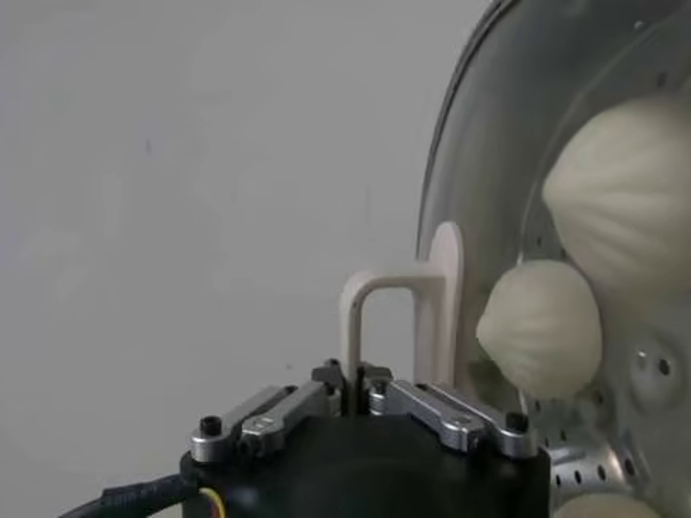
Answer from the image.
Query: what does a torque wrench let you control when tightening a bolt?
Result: how tightly it's turned
Query: How far is the point at (377, 54) from me, looking through this camera? Answer in cm. Digits only.
Result: 47.1
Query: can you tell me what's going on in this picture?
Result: a robot gripper is holding a white handle at the side of a round metal steamer with pale buns inside, over a plain light surface.
Query: From where the camera sits, does the baozi @ (655, 190) lie nearer than the perforated tray @ (659, 373)?
Result: yes
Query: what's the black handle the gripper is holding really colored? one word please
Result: white
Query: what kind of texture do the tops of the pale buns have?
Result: they have pleated folds that gather toward a point.
